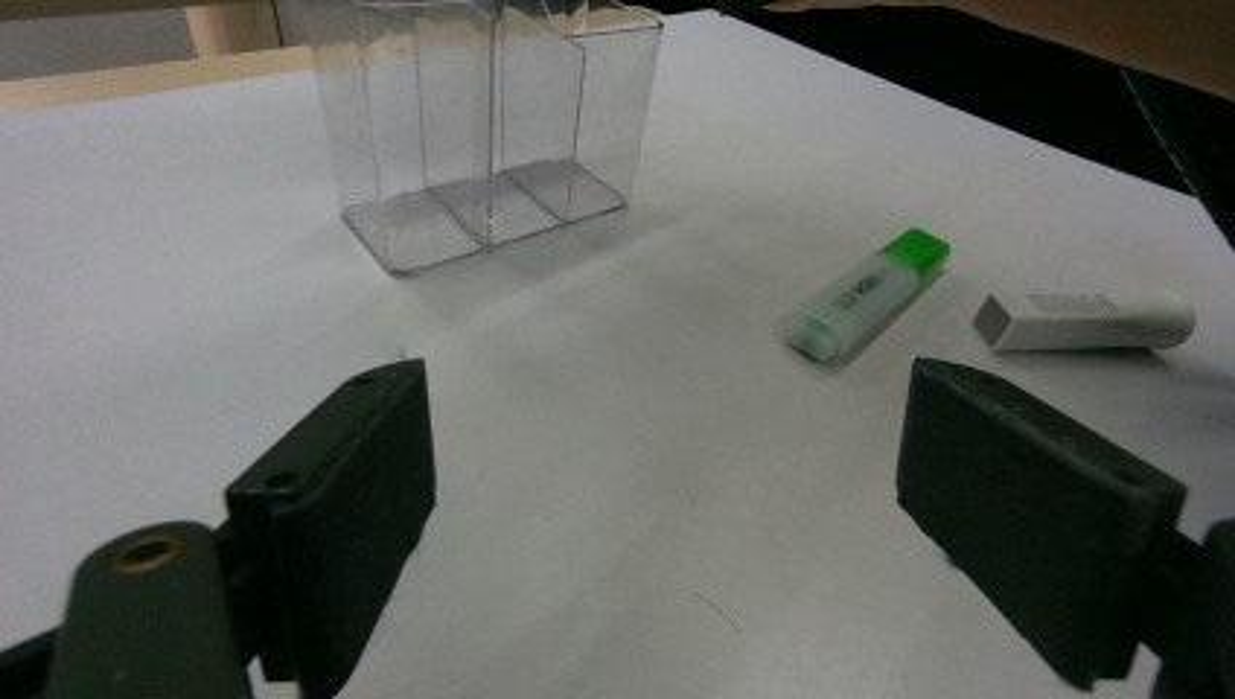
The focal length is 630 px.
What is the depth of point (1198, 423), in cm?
25.4
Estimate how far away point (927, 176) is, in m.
0.398
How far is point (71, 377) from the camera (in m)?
0.192
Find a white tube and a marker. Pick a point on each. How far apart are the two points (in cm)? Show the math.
White tube: pixel (1023, 321), depth ≈ 25.6 cm
Marker: pixel (846, 313), depth ≈ 25.0 cm
Gap in the image plane ≈ 7.6 cm
Depth gap = 25.6 − 25.0 = 0.6 cm
Distance = √(gap in the image plane² + depth gap²) = √(7.6² + 0.6²) = 7.6 cm
